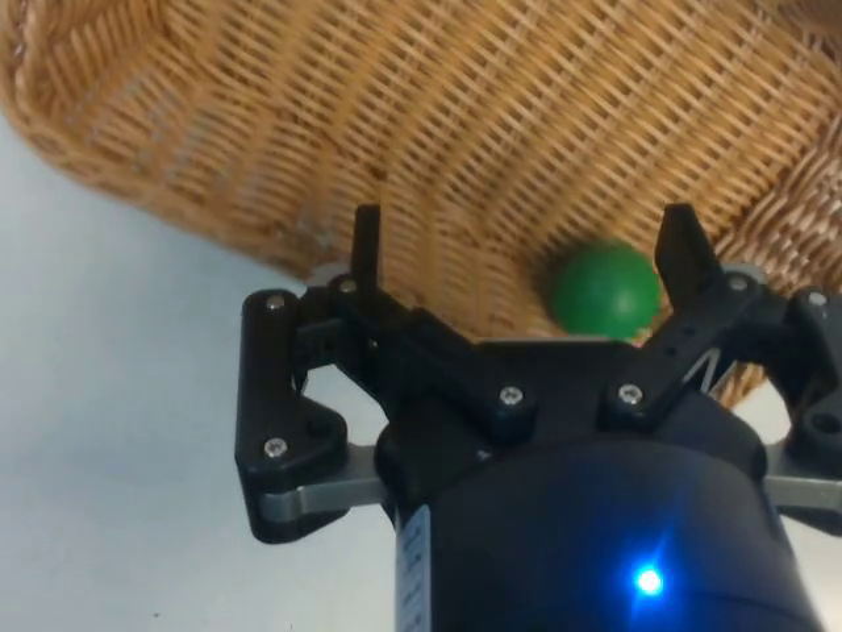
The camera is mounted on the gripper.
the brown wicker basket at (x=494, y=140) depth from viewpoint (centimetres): 30.8
